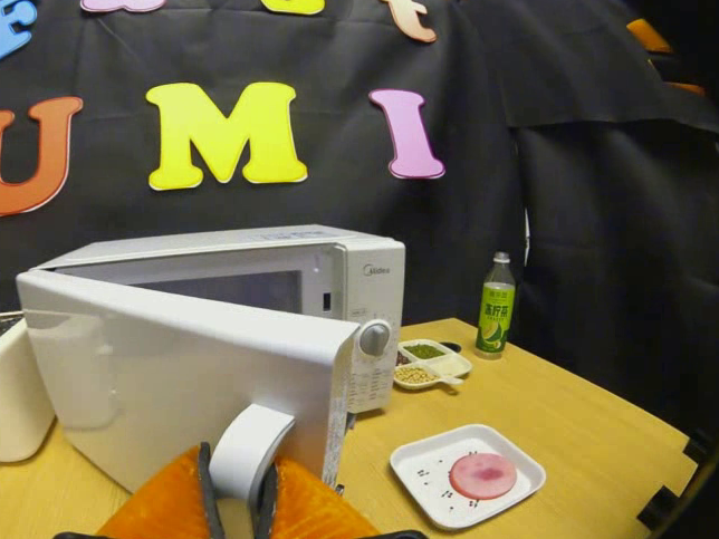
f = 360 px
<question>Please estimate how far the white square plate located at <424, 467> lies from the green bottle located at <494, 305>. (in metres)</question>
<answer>Best guess: 0.346 m.</answer>
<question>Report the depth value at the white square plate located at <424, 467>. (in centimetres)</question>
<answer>The depth is 32.0 cm.</answer>
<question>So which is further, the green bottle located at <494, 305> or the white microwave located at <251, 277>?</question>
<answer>The more distant is the green bottle.</answer>
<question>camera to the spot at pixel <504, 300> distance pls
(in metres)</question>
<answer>About 0.578 m from the camera.</answer>
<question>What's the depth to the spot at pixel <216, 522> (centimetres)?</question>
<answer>Maybe 6.9 cm.</answer>
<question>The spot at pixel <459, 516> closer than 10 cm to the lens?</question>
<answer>no</answer>
